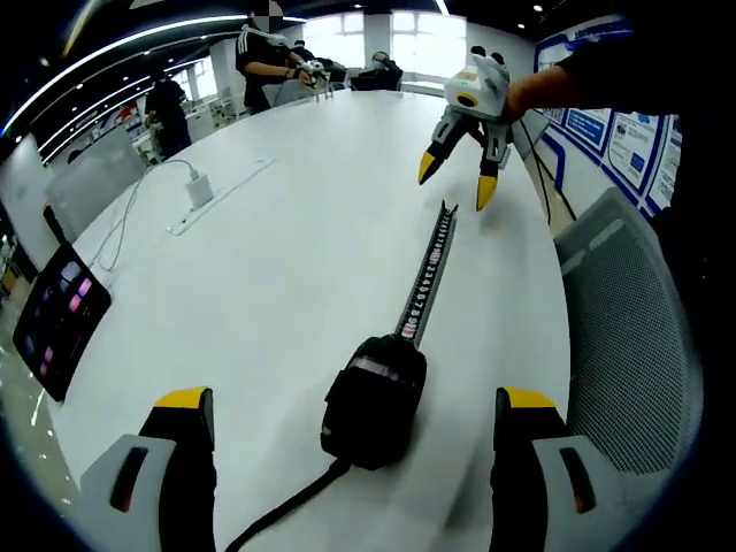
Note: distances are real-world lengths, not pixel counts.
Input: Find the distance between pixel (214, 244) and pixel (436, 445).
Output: Around 36.0 centimetres, point to point.
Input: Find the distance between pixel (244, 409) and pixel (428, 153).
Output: Around 38.1 centimetres, point to point.
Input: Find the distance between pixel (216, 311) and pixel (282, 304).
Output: Around 7.8 centimetres, point to point.
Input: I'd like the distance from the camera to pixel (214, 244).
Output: 30.3 centimetres from the camera.
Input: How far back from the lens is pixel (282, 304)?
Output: Roughly 24.1 centimetres from the viewpoint.
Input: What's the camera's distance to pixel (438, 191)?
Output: Roughly 39.2 centimetres from the viewpoint.
